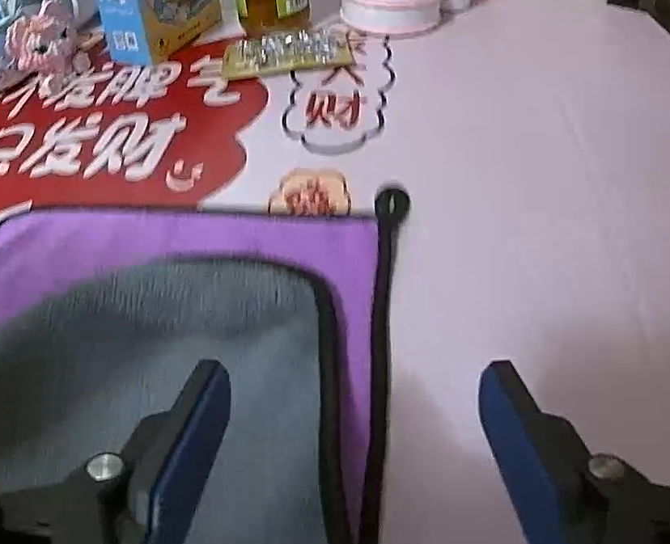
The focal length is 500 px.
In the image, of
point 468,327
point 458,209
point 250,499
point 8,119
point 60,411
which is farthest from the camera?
point 8,119

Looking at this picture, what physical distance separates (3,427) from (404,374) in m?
0.196

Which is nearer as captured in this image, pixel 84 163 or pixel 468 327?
pixel 468 327

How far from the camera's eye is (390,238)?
10.75 inches

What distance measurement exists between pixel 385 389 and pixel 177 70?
35.6cm

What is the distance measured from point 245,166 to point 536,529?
294 mm

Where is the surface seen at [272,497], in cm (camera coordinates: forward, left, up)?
(17.4, 2.4, -8.6)

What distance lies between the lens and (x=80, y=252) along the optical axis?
0.916 feet

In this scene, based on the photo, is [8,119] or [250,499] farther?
[8,119]

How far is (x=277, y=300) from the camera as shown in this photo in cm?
23.9

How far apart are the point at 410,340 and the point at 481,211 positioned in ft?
0.333

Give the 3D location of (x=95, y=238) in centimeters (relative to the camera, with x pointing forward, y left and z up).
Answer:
(28.6, 15.1, 1.9)

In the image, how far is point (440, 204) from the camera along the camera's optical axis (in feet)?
0.967

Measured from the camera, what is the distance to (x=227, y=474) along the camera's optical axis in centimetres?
18.8

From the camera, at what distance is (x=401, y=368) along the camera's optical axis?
0.230 meters

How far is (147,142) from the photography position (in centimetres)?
35.2

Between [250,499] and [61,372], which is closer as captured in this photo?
[250,499]

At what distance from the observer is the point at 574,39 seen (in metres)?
0.439

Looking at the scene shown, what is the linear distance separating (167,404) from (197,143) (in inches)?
8.07

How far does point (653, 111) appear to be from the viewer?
35.6 centimetres

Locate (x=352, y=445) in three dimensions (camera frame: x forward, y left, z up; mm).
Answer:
(205, -7, -75)

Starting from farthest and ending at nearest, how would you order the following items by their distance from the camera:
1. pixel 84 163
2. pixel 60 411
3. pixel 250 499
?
pixel 84 163
pixel 60 411
pixel 250 499

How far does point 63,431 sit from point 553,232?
0.288 metres
